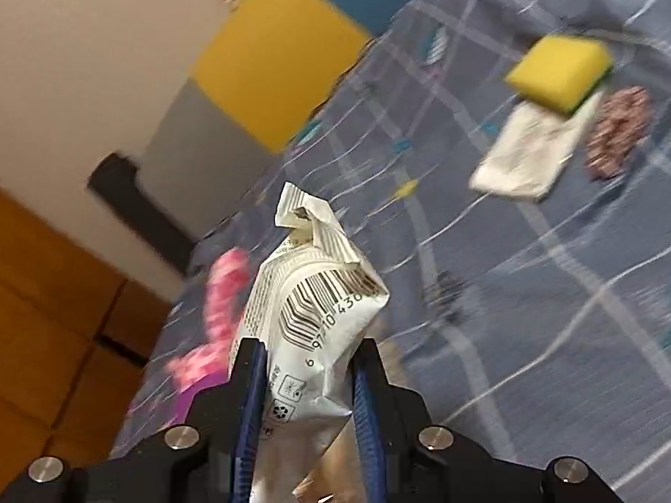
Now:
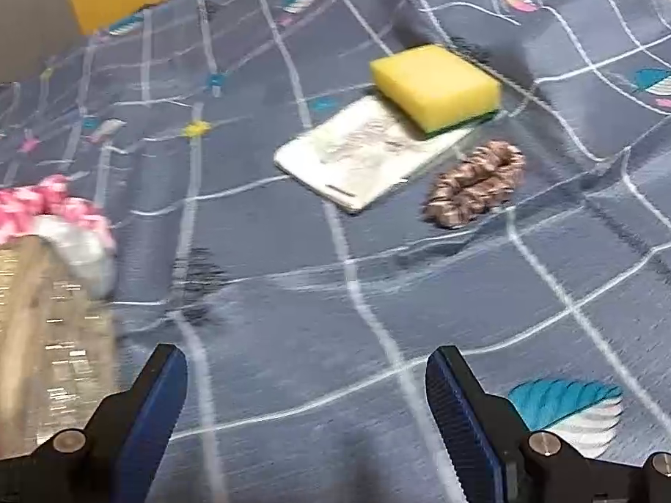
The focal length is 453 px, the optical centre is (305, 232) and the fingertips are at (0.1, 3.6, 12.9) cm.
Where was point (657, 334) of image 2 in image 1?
out of view
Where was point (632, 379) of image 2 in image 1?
out of view
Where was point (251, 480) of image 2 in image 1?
[523, 418]
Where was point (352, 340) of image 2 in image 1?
[563, 289]
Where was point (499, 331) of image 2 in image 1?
[667, 237]
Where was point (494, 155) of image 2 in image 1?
[622, 102]
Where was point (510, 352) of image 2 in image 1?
out of view
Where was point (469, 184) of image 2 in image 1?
[613, 136]
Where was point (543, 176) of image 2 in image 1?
[664, 100]
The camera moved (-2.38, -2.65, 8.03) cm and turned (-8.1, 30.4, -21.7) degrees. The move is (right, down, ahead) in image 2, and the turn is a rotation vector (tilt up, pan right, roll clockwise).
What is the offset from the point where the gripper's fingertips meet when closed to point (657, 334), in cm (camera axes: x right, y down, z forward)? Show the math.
Same point in image 1: out of view, so can't triangulate
Depth by eye ≈ 18.1 cm
Right of the camera ≈ 18.7 cm
Down from the camera ≈ 5.4 cm
From the fingertips = (right, down, depth) - fingertips = (18.7, 5.4, 18.1) - (0.1, 3.6, 12.9) = (18.6, 1.8, 5.2) cm
Between the fingers? no
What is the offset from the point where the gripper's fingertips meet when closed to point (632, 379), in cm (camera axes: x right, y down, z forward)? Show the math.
Same point in image 1: out of view, so can't triangulate
Depth by eye ≈ 17.2 cm
Right of the camera ≈ 16.2 cm
Down from the camera ≈ 7.3 cm
From the fingertips = (right, down, depth) - fingertips = (16.2, 7.3, 17.2) - (0.1, 3.6, 12.9) = (16.1, 3.7, 4.3) cm
Between the fingers? no
